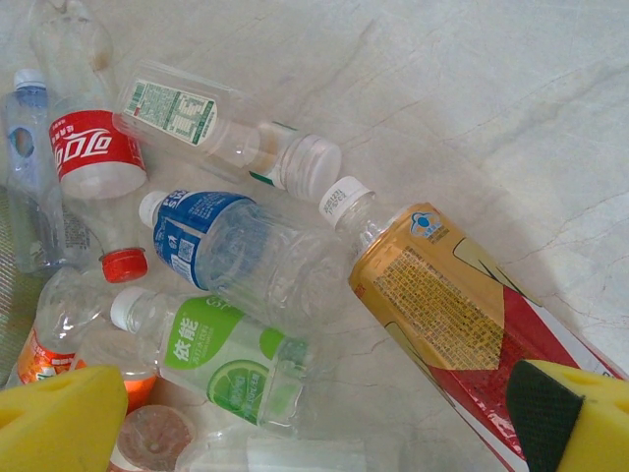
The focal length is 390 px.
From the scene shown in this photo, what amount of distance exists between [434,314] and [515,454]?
6.8 centimetres

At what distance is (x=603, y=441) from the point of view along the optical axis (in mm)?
64

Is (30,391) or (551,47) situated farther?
(551,47)

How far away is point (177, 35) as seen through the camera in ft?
1.10

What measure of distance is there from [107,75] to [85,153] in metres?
0.10

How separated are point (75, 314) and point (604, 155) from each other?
35.6 cm

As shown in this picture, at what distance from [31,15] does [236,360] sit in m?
0.40

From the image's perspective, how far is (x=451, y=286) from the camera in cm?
17.7

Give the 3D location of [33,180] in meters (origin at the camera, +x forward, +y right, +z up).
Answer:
(0.336, -0.243, 0.050)

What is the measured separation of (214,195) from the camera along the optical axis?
0.813ft

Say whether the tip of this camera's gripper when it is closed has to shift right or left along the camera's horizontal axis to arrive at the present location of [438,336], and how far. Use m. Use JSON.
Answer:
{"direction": "right", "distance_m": 0.059}

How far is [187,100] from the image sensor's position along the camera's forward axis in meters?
0.25

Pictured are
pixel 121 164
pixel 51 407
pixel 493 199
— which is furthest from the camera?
pixel 121 164

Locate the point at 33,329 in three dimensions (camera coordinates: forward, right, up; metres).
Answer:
(0.284, -0.205, -0.069)

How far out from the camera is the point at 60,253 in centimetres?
30.8

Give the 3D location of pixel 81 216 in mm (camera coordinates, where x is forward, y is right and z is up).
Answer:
(308, -184, 16)

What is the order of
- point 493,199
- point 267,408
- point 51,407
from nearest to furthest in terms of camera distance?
point 51,407 → point 267,408 → point 493,199

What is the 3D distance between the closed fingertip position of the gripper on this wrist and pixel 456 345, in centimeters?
10.6

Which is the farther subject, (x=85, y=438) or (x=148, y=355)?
(x=148, y=355)

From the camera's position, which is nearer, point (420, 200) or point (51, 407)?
point (51, 407)

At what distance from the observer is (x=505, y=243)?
230mm

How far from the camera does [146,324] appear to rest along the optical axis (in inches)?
9.93

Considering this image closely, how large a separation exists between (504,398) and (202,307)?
6.72 inches

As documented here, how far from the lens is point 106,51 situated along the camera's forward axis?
0.35 meters

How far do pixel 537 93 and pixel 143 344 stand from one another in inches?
11.52

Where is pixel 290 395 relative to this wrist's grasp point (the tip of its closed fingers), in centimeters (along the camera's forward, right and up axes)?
(11.9, -1.2, -5.2)

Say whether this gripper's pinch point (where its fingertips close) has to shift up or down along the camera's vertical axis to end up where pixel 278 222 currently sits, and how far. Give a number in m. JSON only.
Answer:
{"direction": "up", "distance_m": 0.043}
